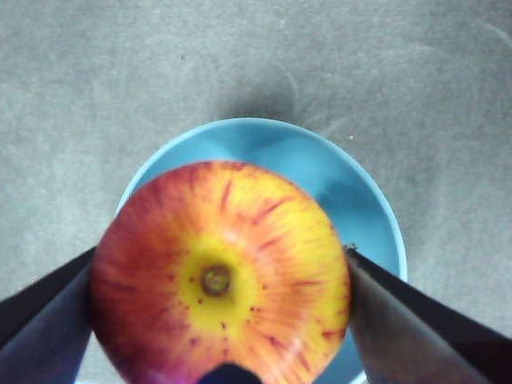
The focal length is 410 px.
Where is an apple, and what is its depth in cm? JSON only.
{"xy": [220, 268], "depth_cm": 9.6}
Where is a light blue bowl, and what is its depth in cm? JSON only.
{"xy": [279, 146], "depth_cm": 19.1}
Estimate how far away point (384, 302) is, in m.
0.101
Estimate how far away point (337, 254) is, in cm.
10.4
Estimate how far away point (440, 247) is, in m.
0.205
